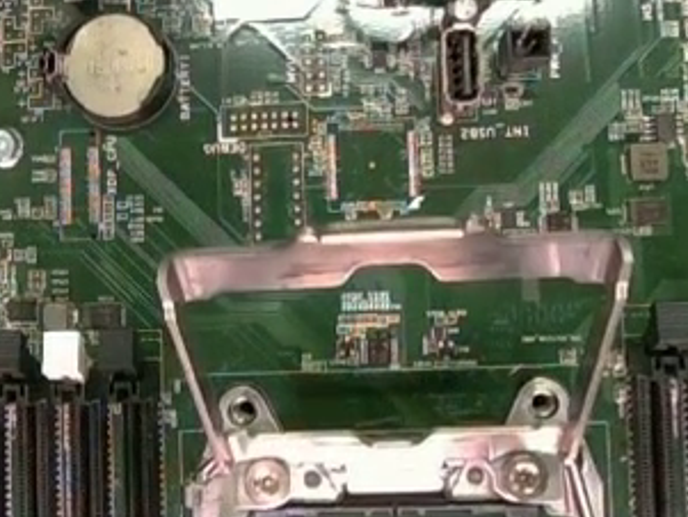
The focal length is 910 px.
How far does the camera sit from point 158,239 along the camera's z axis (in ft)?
0.568

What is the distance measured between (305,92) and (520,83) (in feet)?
0.134

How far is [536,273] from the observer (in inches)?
6.76

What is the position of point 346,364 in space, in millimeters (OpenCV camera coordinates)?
(0, 20, 171)

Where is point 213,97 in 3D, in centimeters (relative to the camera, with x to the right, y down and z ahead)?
(-2.5, -3.1, 17.4)

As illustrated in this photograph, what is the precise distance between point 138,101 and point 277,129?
0.088 feet

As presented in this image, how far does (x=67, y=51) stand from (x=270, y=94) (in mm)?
40

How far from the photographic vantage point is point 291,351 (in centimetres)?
17.2

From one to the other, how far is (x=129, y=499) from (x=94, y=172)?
6.3 cm

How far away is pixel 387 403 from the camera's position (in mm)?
171

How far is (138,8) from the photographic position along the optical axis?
176 millimetres

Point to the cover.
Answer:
(261, 264)

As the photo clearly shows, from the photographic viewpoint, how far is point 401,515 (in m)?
0.165

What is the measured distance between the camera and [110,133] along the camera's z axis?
6.87 inches

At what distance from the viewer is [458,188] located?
173 millimetres
